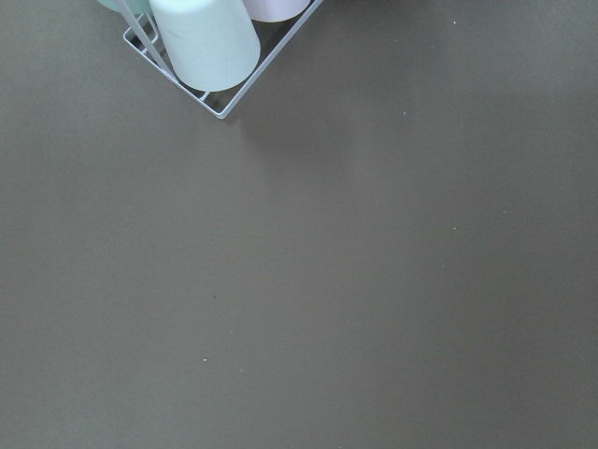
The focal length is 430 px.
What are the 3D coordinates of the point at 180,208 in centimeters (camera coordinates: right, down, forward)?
(-12.4, -2.0, 45.4)

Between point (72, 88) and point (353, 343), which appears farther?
point (72, 88)

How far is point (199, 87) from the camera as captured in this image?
37.1 cm

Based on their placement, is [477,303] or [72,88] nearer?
[477,303]

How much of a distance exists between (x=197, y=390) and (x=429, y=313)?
0.246m

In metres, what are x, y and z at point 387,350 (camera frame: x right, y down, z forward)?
(0.088, 0.124, 0.438)

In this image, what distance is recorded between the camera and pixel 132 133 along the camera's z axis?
461 millimetres

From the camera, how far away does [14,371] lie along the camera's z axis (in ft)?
1.457

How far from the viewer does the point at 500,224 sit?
44.5 centimetres

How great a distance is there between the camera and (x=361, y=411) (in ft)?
1.422

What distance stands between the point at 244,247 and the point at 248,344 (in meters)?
0.099

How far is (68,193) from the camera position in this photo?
0.458m

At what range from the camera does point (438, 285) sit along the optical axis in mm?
441

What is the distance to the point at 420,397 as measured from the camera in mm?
433

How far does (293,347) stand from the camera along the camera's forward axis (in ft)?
1.443

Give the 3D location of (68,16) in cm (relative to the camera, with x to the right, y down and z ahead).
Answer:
(-25.3, -23.1, 47.4)

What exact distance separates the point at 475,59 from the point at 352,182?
7.29 inches

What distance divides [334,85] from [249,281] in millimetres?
223

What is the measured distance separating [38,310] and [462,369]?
437 millimetres

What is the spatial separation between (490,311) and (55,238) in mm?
454
